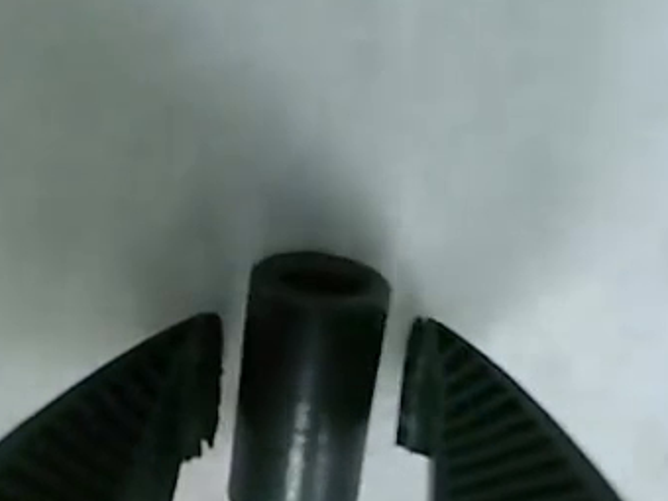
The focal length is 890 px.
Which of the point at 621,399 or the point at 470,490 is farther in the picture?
the point at 621,399

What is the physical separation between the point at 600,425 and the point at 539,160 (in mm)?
48

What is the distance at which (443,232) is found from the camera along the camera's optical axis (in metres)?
0.13

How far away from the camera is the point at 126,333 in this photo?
12.9 centimetres

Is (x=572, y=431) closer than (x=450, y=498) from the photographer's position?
No

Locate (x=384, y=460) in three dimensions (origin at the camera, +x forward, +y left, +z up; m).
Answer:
(0.147, -0.008, -0.033)

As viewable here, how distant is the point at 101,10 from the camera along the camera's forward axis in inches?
4.40

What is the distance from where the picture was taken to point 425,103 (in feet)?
0.41

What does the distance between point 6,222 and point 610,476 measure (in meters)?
0.10

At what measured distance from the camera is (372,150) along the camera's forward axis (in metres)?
0.13

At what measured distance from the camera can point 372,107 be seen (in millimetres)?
124

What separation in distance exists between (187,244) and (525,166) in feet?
0.17

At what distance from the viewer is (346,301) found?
0.11m

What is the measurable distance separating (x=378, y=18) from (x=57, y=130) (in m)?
0.05

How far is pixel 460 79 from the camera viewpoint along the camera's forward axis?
125mm

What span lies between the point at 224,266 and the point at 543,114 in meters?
0.05

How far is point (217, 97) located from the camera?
0.12 metres

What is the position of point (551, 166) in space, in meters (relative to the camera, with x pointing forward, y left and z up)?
(0.133, -0.031, 0.012)

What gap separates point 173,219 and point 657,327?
78 mm

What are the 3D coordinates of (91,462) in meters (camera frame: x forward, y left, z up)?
(0.096, 0.026, -0.023)
